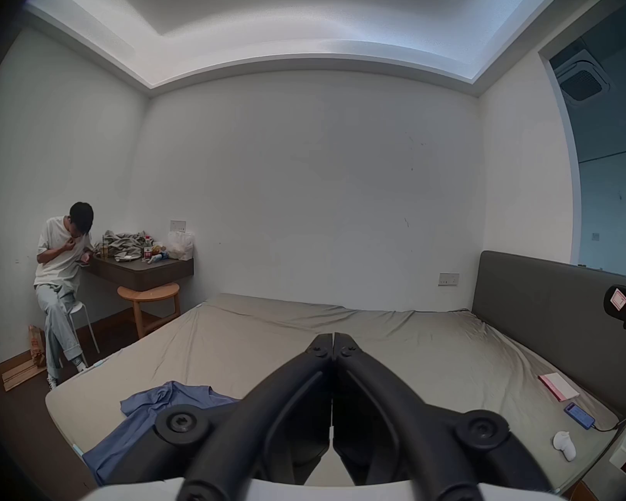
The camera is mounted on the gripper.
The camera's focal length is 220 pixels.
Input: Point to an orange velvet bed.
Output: Not in view.
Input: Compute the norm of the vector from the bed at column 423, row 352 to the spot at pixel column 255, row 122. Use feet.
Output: 6.2 ft.
